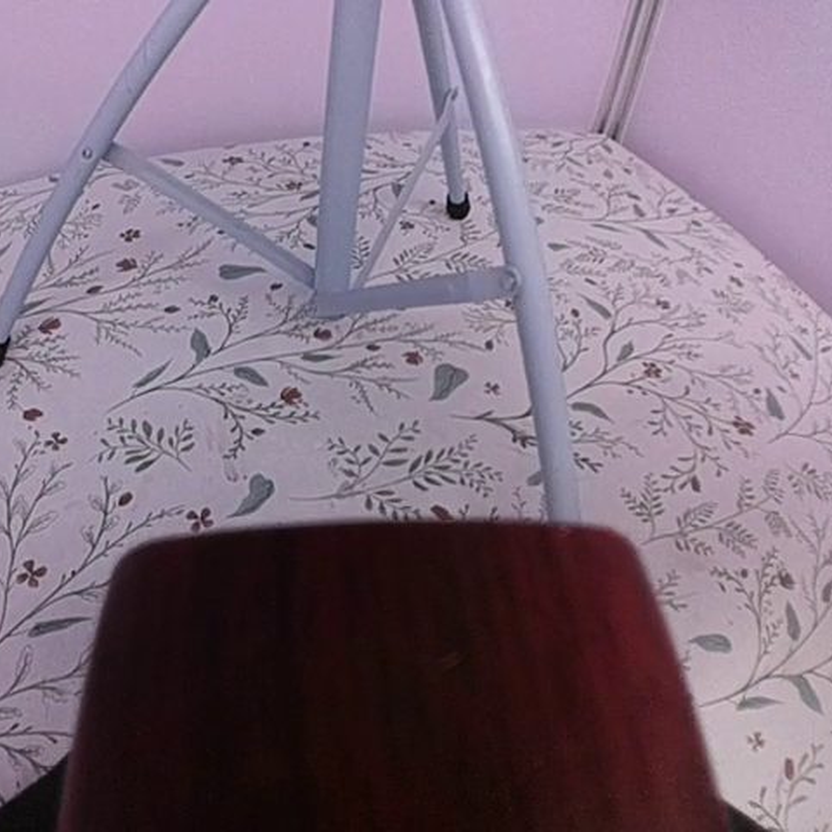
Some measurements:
> Split the photo with one vertical cut so the stand leg at <432, 30> and the tripod leg at <92, 148> land in different parts: is the stand leg at <432, 30> in the right or left part?
Right.
> Would pulling the stand leg at <432, 30> toward the tripod leg at <92, 148> mean dragging it to the right in the image?
No.
